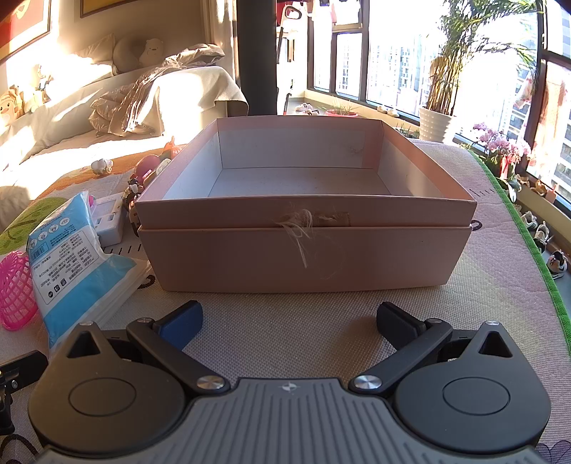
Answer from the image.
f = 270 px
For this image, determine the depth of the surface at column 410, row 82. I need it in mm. Roughly 2179 mm
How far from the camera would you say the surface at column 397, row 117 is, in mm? Roughly 2229 mm
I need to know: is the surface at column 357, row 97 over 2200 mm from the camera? Yep
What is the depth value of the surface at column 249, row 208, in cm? Roughly 12.5 cm
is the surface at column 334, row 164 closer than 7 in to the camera Nope
